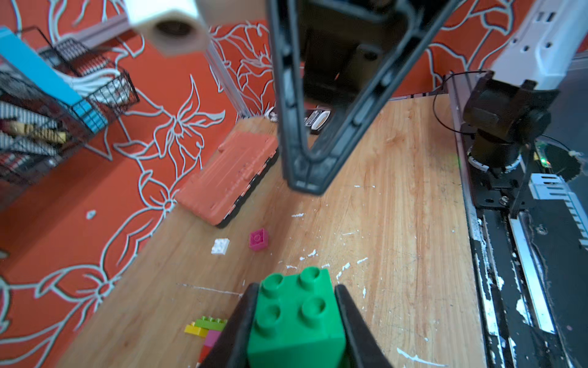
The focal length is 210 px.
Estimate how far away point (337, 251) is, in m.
0.364
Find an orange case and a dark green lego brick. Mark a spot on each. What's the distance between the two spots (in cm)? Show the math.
Orange case: at (213, 188), depth ≈ 51.2 cm
Dark green lego brick: at (297, 336), depth ≈ 6.8 cm
Gap across the image ≈ 21.0 cm
Depth gap = 51.2 - 6.8 = 44.4 cm
Straight-line distance = √(gap across the image² + depth gap²) = √(21.0² + 44.4²) = 49.1 cm
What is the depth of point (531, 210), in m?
0.302
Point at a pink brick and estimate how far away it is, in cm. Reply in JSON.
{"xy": [258, 236], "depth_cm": 42.4}
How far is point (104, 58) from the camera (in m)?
0.499
